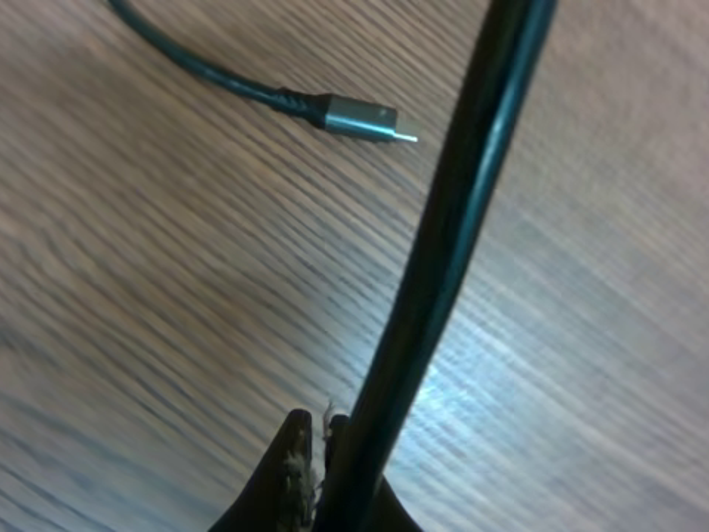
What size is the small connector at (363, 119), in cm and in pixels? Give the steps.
Actual size ≈ 2.9 cm
Edge pixels: (325, 112), (413, 130)
Size in the image = √((413 - 325)² + (130 - 112)²) = 90 px
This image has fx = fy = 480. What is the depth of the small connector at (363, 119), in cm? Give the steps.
Depth = focal length × actual size / size in the image = 480 × 2.9 / 90 = 15.5 cm
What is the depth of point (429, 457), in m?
0.150
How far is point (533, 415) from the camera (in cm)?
15.4
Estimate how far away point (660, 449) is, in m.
0.160
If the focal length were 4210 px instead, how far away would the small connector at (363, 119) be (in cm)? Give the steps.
Depth = focal length × actual size / size in the image = 4210 × 2.9 / 90 = 135.7 cm
